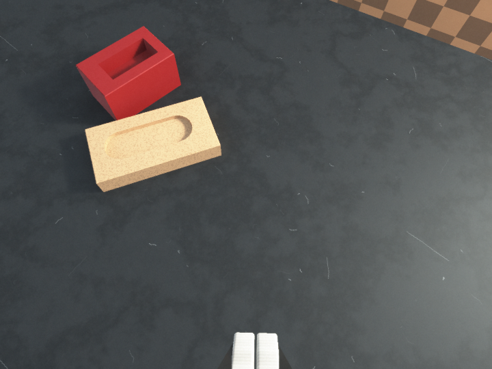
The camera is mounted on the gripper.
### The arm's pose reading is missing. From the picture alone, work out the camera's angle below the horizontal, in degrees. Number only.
65

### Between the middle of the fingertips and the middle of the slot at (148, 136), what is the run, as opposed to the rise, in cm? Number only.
15.9

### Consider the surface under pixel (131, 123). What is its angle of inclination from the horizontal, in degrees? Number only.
1

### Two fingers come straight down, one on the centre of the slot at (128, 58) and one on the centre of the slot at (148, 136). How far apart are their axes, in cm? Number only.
5.9

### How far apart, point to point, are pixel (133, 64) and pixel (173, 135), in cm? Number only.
6.9

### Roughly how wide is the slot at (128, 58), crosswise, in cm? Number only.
2.0

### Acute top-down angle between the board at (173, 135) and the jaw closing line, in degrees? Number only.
22

